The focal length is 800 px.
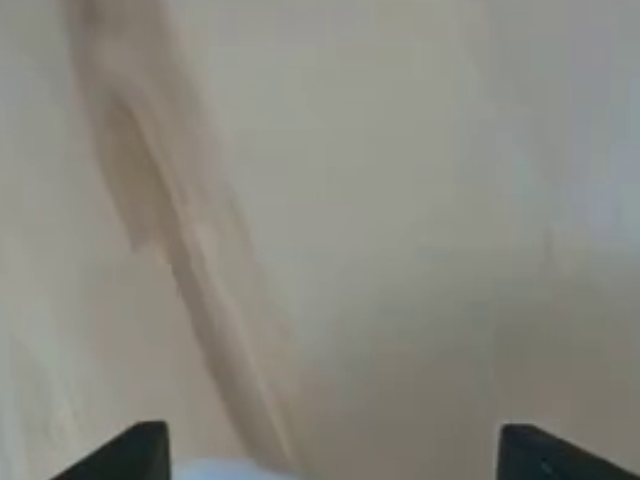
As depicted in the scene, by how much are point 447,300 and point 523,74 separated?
3.9 centimetres

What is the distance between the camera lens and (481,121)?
13.7 cm

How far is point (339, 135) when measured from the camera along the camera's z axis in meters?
0.14

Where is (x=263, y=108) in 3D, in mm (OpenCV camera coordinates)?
(-11, -23, 147)

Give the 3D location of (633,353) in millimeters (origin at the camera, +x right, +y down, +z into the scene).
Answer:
(49, 18, 128)

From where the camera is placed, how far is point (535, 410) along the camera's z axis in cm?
13.0

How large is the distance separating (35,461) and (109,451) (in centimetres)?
7.1

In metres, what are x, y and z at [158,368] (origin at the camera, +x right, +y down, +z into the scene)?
(-0.031, 0.024, 0.147)

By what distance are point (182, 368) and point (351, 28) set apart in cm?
6.9

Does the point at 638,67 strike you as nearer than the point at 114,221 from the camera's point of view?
Yes

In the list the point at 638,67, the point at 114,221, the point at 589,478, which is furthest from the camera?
the point at 114,221

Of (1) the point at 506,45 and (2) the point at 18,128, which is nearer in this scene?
(1) the point at 506,45

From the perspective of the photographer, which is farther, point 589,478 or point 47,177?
point 47,177

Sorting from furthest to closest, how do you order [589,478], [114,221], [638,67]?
[114,221] > [638,67] > [589,478]

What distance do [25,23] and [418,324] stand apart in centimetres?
9.9

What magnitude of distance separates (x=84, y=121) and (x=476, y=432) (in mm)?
94

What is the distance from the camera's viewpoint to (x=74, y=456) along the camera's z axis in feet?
0.49

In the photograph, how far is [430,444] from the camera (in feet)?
0.44

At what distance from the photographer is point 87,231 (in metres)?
0.15

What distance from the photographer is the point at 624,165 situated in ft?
0.43

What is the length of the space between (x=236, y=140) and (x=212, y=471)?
61 millimetres

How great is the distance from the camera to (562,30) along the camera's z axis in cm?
13.5

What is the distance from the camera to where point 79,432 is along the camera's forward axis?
15.0 centimetres
